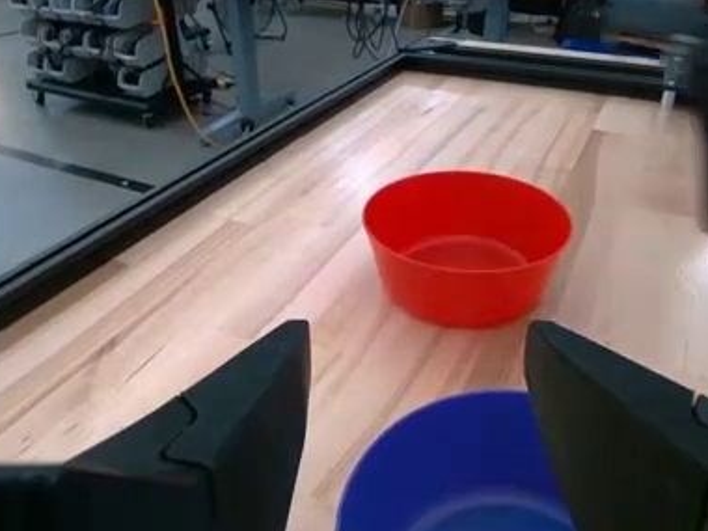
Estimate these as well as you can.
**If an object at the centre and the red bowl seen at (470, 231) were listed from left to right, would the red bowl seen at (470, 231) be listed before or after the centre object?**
after

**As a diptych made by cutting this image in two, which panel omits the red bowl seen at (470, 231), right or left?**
left

